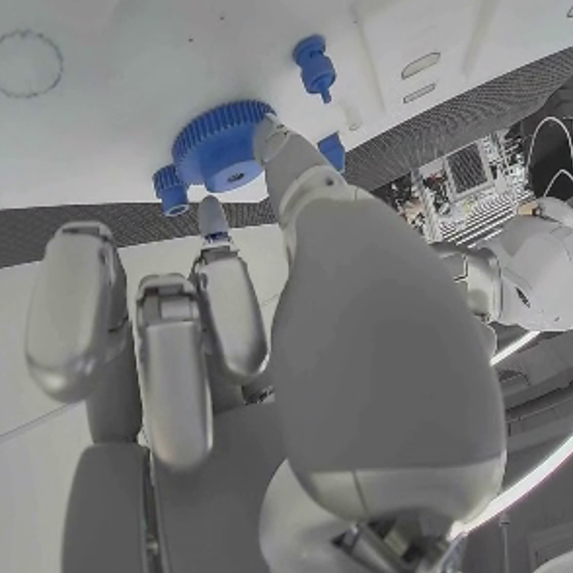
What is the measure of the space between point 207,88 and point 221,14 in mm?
34

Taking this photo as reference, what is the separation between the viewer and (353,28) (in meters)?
0.086

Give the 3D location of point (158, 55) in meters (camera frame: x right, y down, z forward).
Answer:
(-0.043, -0.060, 0.067)

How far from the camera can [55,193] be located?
10.7 cm

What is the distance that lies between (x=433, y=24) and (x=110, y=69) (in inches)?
5.44

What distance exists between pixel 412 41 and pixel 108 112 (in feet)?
0.462

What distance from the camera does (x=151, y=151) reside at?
0.117 metres

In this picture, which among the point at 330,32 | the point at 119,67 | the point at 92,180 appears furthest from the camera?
the point at 92,180

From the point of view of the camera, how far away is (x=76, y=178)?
106 millimetres

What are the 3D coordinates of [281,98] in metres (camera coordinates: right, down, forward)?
(-0.003, -0.077, 0.122)

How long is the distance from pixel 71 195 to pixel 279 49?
0.130 metres

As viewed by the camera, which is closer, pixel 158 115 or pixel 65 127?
pixel 65 127

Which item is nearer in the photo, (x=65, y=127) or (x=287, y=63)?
(x=65, y=127)

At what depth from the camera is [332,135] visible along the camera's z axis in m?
0.193

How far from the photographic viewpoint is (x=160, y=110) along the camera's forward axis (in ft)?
0.305

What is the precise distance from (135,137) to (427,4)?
0.140m

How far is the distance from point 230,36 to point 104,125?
0.059 m

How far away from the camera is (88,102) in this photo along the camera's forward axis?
6.9 centimetres

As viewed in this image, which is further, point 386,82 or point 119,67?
point 386,82

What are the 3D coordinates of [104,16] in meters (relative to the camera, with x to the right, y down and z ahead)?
(-0.049, -0.056, 0.045)

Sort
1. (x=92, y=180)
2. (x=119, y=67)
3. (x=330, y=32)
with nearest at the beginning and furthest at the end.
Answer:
(x=119, y=67), (x=330, y=32), (x=92, y=180)

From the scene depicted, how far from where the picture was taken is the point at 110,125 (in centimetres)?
8.6

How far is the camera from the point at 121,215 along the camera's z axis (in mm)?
186
